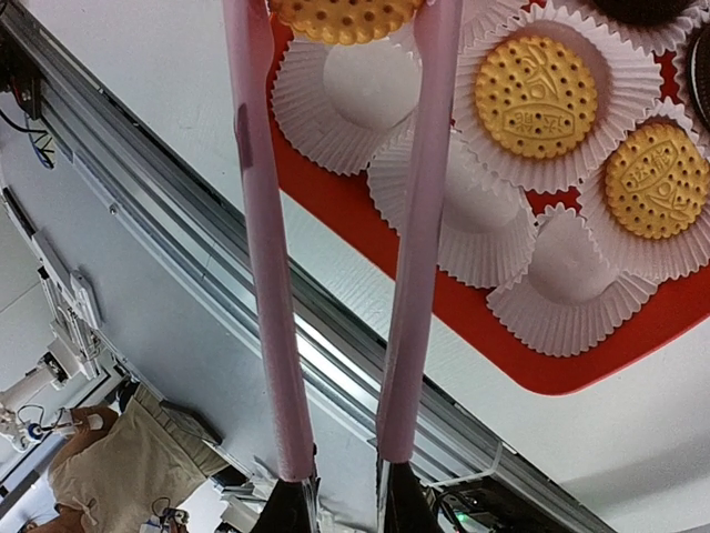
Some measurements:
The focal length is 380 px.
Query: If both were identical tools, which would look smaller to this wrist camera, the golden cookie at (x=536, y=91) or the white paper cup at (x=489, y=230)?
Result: the white paper cup
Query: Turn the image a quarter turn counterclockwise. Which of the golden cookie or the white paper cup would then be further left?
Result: the golden cookie
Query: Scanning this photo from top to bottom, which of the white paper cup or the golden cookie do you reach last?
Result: the white paper cup
